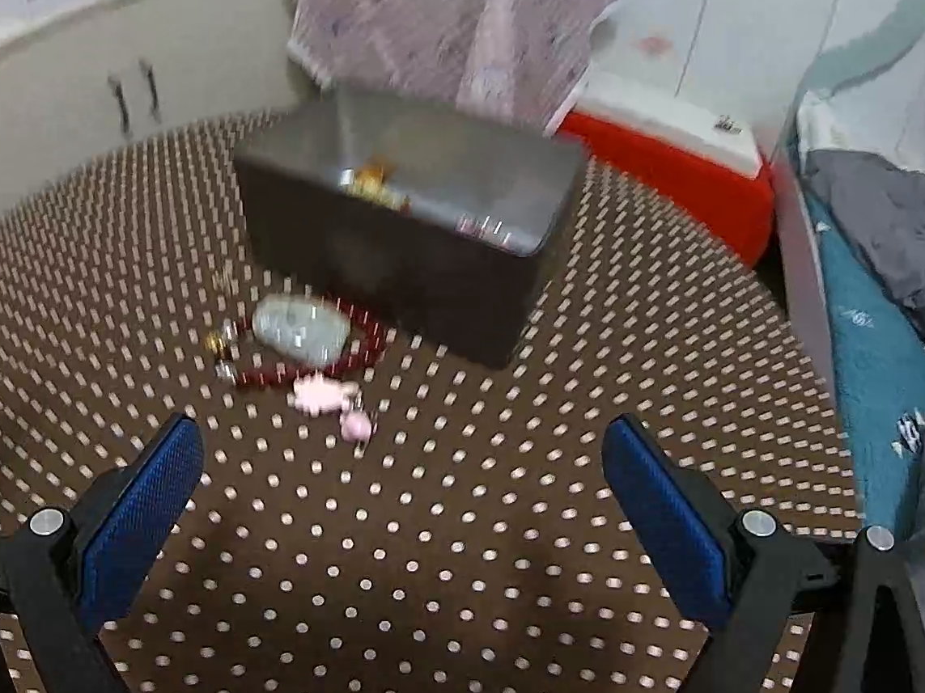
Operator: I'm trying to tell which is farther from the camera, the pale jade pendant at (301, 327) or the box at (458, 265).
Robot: pale jade pendant
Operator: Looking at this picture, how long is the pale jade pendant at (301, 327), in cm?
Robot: 4.3
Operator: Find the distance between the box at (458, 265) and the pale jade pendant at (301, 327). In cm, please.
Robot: 7.6
